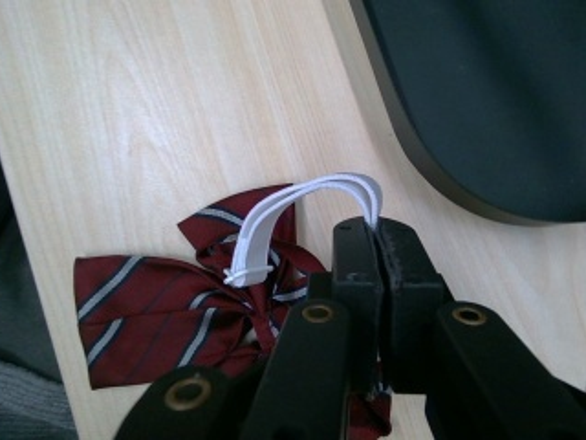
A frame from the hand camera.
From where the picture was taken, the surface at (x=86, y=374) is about 20.4 cm away.
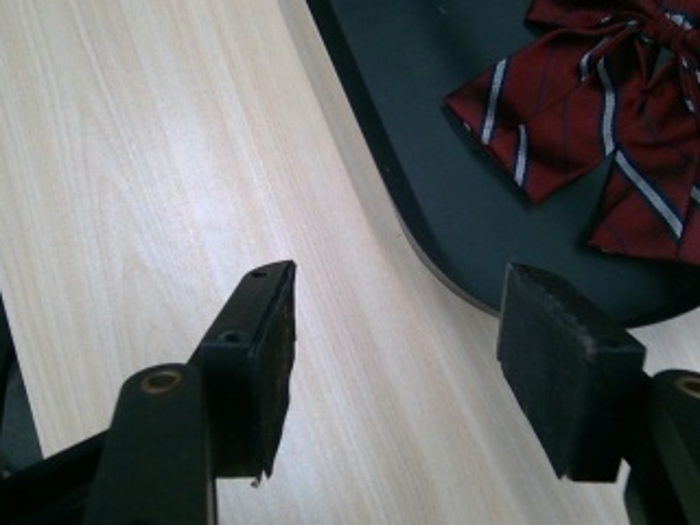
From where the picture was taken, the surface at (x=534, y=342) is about 8.8 cm away.
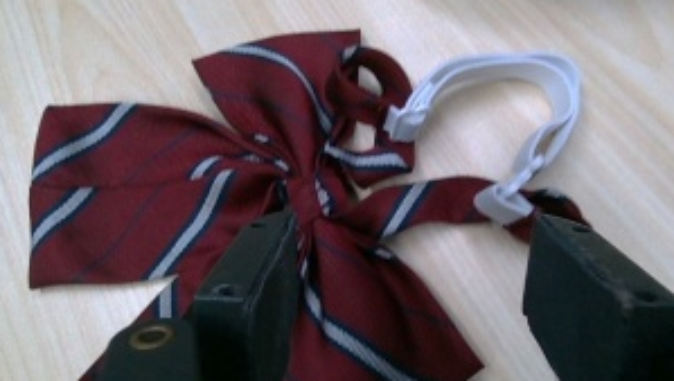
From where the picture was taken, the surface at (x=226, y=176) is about 15.5 cm away.
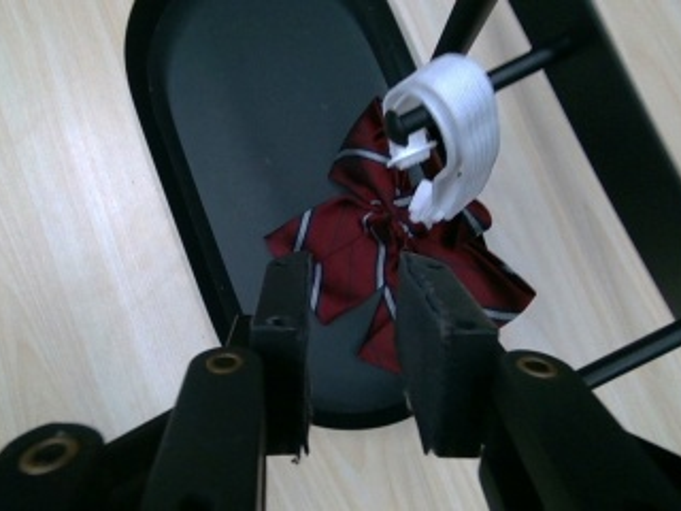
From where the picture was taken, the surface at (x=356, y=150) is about 24.7 cm away.
